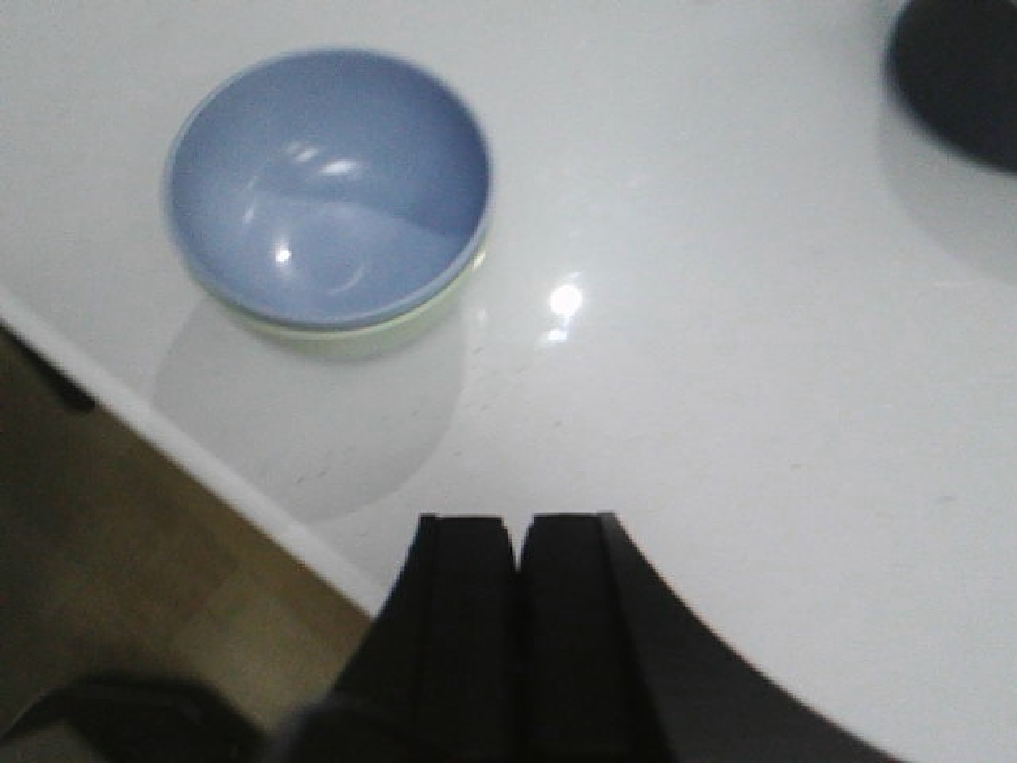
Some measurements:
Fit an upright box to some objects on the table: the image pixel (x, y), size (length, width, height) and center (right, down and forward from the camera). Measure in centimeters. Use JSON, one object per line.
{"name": "blue bowl", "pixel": [332, 189], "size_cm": [13.6, 12.8, 7.6], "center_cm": [-7.7, -6.9, 35.6]}

